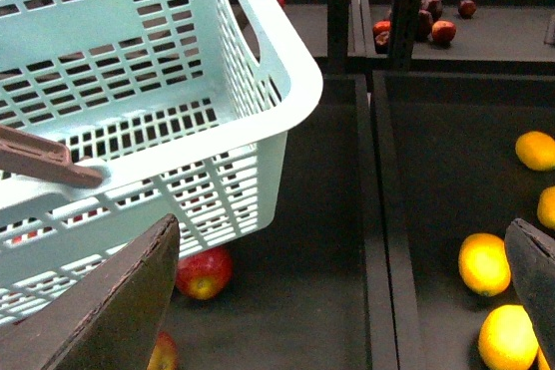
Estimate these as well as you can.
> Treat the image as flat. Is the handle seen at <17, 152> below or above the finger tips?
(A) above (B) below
(A)
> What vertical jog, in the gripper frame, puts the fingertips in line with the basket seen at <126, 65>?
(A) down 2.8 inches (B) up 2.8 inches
(A)
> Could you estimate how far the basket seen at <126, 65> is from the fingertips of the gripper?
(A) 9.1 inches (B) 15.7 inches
(B)
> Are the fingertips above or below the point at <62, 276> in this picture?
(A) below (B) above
(B)
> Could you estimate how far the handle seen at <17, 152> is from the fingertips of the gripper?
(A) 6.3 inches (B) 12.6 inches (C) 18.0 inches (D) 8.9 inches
(A)
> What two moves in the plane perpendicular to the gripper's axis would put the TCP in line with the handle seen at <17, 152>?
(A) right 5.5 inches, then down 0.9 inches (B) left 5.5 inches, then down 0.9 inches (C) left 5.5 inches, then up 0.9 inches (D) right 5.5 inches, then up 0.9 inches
(B)
